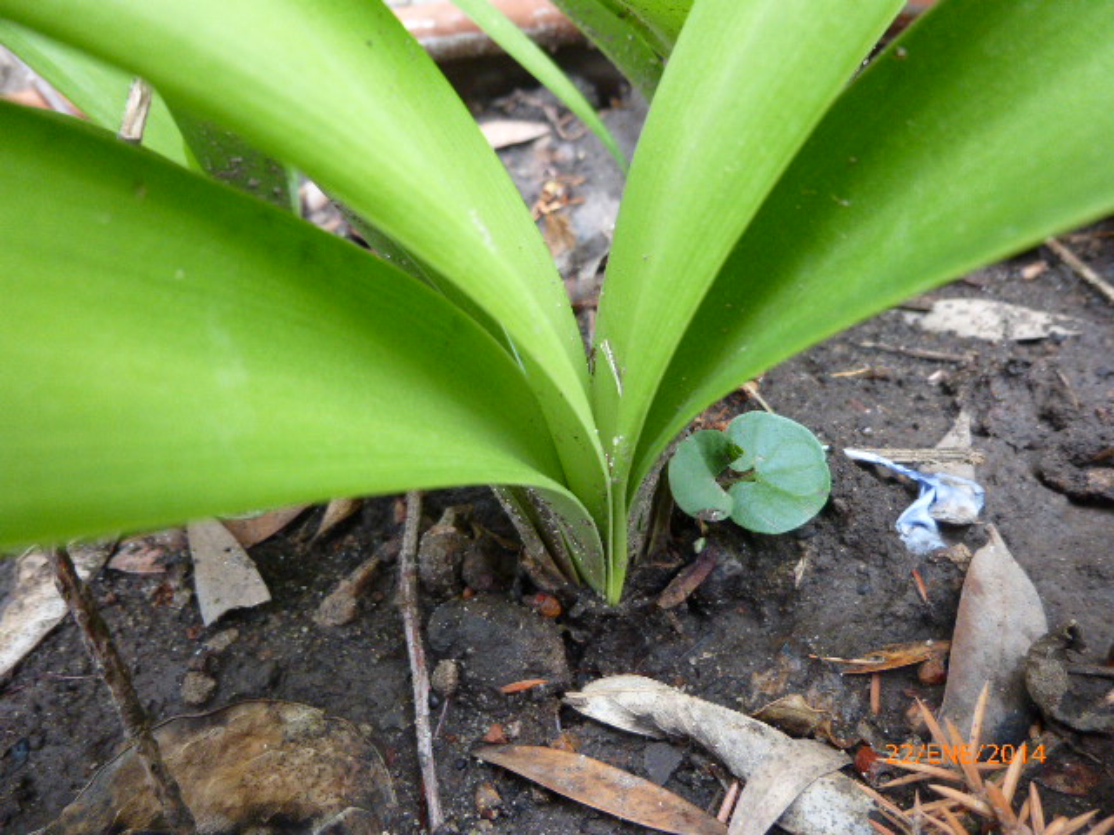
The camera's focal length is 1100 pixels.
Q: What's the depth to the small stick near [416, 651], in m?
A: around 0.169m
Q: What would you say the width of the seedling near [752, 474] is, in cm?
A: around 2.5cm
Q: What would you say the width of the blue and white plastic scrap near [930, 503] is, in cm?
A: around 1.4cm
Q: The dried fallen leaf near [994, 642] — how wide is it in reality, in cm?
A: around 1.4cm
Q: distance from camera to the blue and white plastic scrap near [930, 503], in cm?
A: around 18.2cm
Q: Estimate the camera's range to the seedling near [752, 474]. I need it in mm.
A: around 174mm
